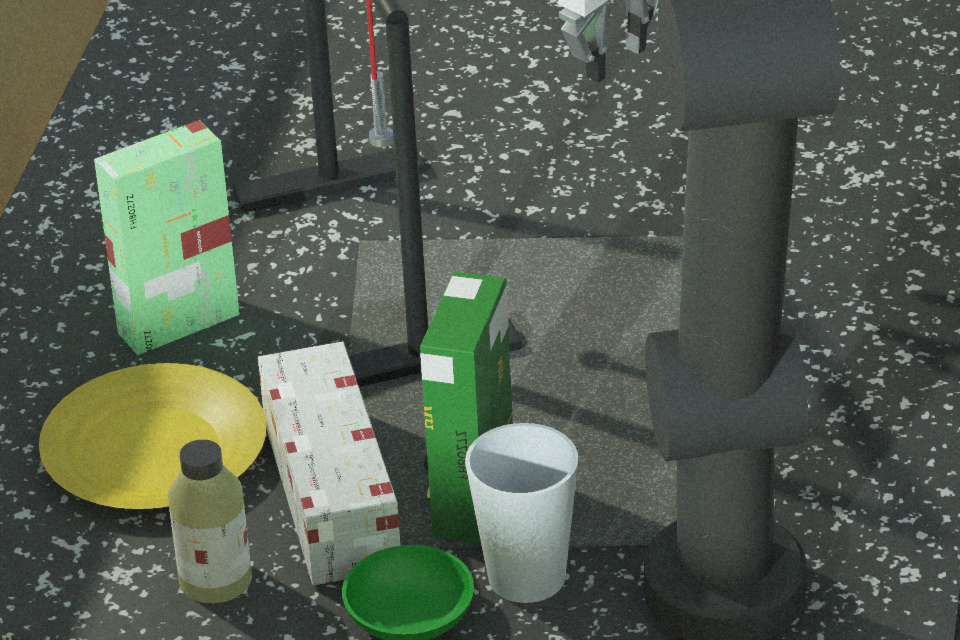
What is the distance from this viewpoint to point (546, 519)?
2.38 meters

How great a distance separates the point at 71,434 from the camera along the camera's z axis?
259.5cm

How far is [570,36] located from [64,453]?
50.0 cm

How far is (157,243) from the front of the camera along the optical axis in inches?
103.84

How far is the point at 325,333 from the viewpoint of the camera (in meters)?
2.70

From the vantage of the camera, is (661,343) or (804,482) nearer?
(661,343)

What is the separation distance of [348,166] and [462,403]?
49.6 cm

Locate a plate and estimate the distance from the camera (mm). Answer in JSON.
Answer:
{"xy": [146, 431], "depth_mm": 2605}

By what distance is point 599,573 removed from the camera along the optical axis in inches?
96.91

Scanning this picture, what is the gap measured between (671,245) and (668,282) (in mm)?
50

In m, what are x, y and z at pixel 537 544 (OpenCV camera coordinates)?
(0.041, 0.159, 2.398)

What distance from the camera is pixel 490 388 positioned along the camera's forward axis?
2.44 m

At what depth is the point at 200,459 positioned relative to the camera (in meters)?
2.40

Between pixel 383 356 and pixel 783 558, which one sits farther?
pixel 383 356

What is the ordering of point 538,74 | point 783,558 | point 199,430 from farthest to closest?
1. point 538,74
2. point 199,430
3. point 783,558

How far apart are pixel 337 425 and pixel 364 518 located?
0.10 meters

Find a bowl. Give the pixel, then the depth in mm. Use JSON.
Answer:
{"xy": [408, 592], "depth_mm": 2448}

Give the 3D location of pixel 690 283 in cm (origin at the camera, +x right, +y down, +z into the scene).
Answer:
(13.8, -2.4, 221.1)

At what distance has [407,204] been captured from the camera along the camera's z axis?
8.391 ft
